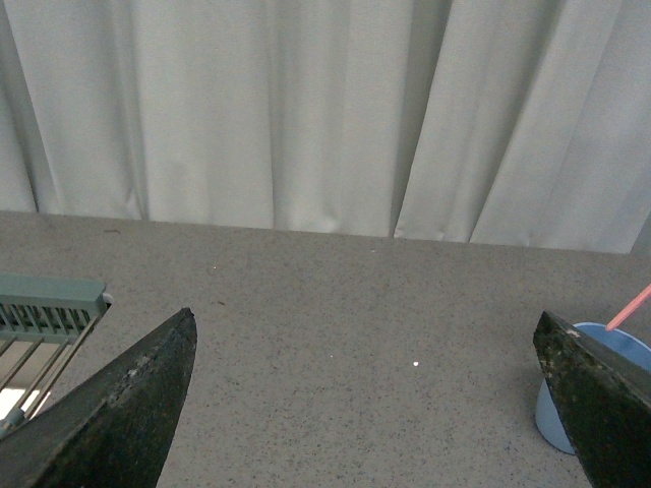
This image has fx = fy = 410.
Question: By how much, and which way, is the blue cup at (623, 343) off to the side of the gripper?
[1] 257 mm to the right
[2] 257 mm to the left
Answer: [1] 257 mm to the right

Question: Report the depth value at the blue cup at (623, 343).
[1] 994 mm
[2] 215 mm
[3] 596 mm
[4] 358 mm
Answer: [4] 358 mm

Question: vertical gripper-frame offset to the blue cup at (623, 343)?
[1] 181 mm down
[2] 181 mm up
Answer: [1] 181 mm down

